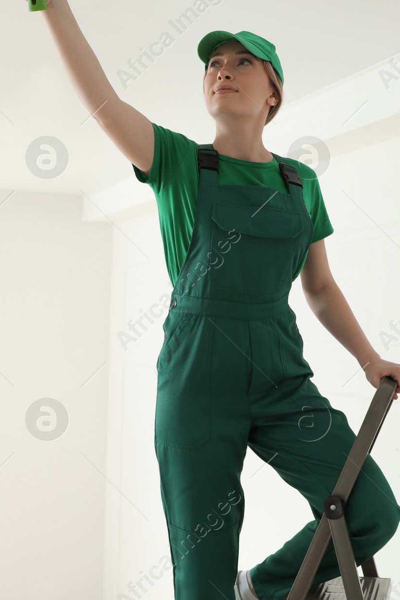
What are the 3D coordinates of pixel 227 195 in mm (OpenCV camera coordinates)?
(46, -176, 1481)

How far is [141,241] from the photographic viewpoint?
4.98 meters

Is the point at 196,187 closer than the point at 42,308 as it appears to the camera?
Yes

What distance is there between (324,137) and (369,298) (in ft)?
1.79

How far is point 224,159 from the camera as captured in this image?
152cm

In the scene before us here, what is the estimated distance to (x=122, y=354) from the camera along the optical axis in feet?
17.5

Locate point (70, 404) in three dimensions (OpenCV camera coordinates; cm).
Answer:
(-81, 65, 549)

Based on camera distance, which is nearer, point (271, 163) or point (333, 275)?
point (271, 163)

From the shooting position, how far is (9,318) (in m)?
5.31

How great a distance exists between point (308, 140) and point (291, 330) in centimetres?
158

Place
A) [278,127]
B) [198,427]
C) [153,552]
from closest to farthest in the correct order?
[198,427] < [278,127] < [153,552]

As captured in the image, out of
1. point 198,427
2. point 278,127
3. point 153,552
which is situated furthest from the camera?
point 153,552

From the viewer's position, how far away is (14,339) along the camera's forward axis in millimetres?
5321

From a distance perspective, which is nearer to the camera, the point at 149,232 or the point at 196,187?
the point at 196,187

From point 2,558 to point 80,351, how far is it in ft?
4.35

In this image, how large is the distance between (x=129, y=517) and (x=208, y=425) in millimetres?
3848

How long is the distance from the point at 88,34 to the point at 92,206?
2.92 m

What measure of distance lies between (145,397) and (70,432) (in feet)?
2.69

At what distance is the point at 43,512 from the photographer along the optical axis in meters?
5.40

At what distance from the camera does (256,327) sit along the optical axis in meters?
1.47

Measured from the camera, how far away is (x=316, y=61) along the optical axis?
8.33 feet

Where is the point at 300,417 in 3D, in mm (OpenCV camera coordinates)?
(168, 198, 1486)

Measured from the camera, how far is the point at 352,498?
1.44m
